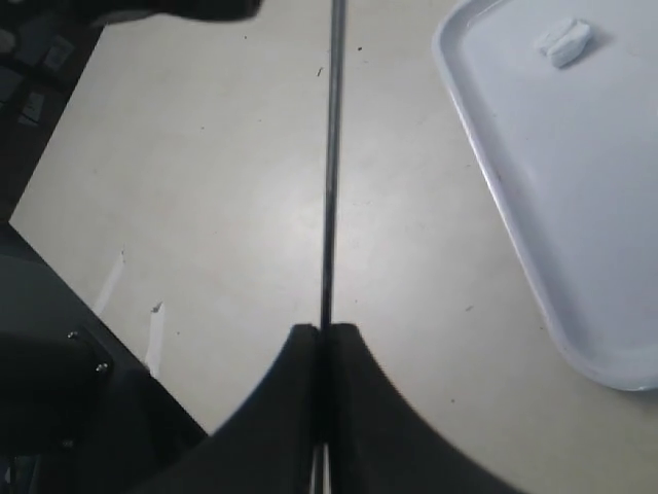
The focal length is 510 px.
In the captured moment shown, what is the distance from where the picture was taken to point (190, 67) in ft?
1.90

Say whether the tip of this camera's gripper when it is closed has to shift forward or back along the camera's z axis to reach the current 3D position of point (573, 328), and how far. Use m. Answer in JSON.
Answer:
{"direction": "forward", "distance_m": 0.122}

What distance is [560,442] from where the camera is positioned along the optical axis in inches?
9.22

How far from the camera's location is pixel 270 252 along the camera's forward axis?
39.5 centimetres

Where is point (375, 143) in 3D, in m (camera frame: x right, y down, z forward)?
(0.035, -0.060, 0.364)

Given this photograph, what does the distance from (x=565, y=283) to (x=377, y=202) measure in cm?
13.2

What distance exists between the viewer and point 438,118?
0.34m

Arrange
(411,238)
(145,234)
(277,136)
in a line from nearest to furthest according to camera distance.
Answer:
(411,238)
(277,136)
(145,234)

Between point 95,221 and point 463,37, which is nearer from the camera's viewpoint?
point 463,37

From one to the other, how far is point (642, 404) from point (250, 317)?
256mm

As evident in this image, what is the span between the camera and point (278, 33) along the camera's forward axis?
1.609 ft

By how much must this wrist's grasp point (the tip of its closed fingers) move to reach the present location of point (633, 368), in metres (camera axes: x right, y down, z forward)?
(0.134, 0.030, 0.102)

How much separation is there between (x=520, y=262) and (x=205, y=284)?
26.5 centimetres

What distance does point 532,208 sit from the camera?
27.6 centimetres

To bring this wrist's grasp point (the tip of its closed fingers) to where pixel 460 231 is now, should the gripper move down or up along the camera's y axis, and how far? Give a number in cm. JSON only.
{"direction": "up", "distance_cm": 2.9}

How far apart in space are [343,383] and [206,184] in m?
0.42

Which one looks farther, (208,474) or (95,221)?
(95,221)

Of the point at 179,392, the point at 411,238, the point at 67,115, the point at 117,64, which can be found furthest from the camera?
the point at 67,115

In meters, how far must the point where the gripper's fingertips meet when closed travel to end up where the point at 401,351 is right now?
0.19

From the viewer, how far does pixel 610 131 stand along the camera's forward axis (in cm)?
26.4

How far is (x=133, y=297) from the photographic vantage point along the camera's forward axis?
49.5cm

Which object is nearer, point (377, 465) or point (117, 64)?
point (377, 465)

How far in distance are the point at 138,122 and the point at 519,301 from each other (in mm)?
510

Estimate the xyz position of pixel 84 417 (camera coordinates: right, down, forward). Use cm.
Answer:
(-20.7, 16.4, 43.9)

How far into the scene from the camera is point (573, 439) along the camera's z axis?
0.23 m

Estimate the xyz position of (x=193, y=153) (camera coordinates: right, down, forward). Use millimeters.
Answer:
(-134, -74, 514)

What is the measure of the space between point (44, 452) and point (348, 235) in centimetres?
31.3
